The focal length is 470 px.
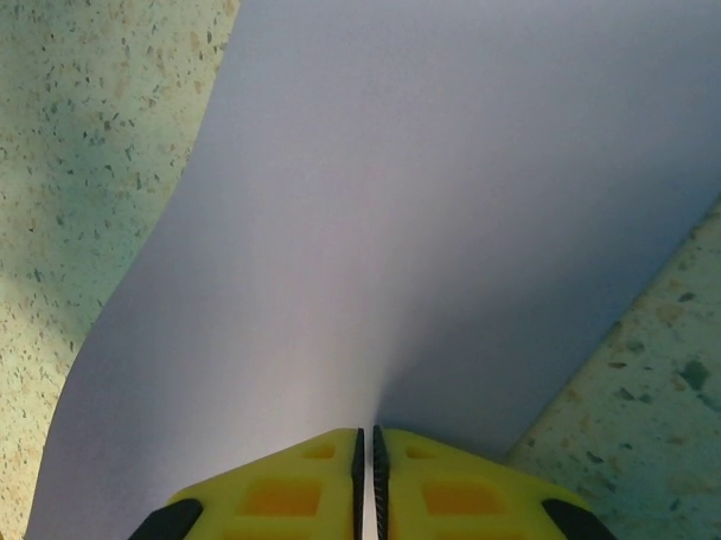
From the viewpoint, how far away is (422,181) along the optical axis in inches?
3.34

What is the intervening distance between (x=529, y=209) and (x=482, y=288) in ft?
0.05

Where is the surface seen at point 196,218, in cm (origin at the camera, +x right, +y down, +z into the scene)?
(-4.1, -1.3, 11.7)

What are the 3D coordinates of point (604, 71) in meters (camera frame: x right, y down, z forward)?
(0.036, -0.029, 0.068)

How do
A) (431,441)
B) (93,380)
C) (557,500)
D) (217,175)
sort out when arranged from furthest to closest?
1. (93,380)
2. (217,175)
3. (431,441)
4. (557,500)

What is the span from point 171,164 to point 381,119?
0.203ft

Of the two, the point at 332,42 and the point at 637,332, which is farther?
the point at 332,42

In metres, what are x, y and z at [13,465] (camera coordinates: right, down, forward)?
(-0.146, 0.082, 0.192)

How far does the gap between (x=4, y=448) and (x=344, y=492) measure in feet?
0.67

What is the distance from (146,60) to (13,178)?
8.3cm

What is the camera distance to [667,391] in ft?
0.23

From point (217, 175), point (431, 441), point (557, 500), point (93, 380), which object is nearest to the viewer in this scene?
point (557, 500)

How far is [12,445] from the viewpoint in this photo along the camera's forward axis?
190 mm

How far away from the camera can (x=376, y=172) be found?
0.09m

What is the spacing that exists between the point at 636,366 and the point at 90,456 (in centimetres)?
16.6

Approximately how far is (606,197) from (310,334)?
0.208 feet

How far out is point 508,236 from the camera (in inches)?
3.07

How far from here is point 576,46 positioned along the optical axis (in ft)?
0.23

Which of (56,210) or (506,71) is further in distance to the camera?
(56,210)

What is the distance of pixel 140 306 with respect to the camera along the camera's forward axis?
5.24 inches

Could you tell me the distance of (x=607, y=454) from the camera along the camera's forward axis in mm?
74

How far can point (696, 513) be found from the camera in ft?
0.22

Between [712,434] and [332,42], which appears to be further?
[332,42]
